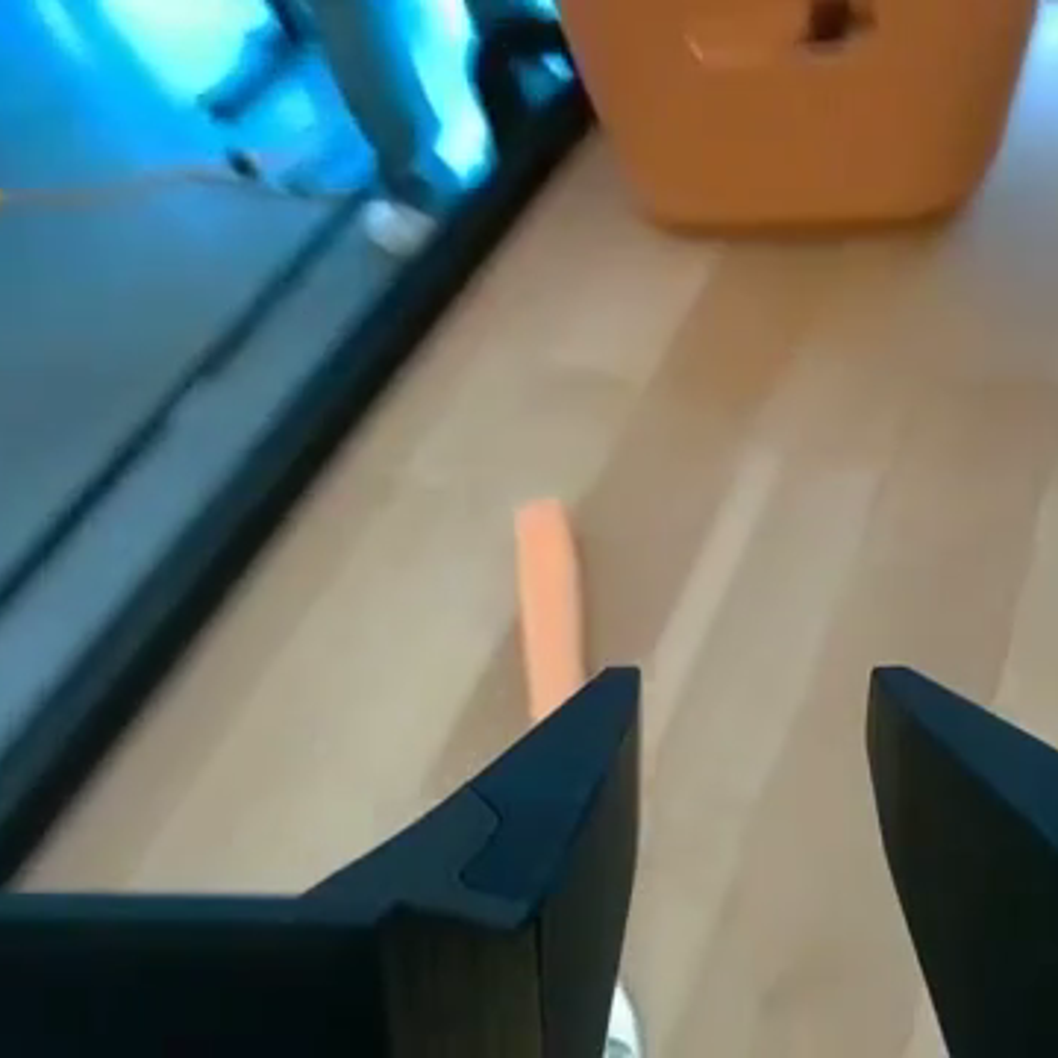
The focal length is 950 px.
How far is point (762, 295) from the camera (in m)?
0.376
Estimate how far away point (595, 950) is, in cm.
7.6
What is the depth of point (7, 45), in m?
3.253
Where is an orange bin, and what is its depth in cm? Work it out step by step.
Location: (794, 113)
Edge pixels: (598, 114), (1006, 114)
Size in the image = 1006 - 598 = 408 px
Real size ≈ 15.5 cm
Distance from the camera = focal length · real size / size in the image = 950 · 15.5 / 408 = 36.1 cm
